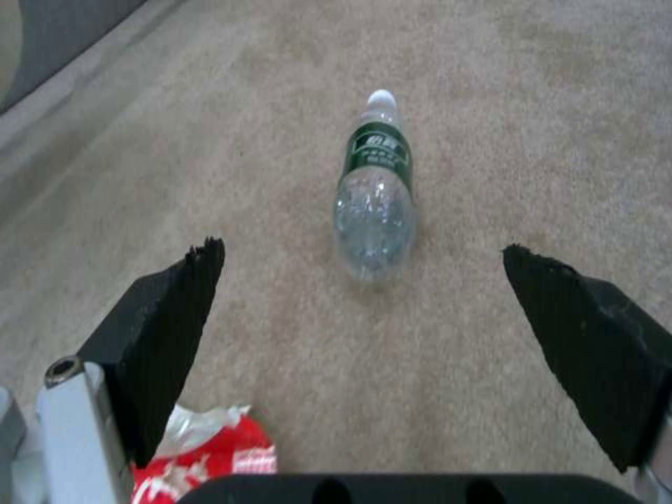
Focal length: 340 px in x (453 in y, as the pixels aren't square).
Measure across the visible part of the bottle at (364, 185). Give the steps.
Real size ~ 5.2 cm
Edges: (337, 185), (412, 185)
Size in pixels = 412 - 337 = 75 px
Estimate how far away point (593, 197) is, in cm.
26.2
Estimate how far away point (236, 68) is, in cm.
55.1
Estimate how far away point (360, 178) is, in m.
0.223
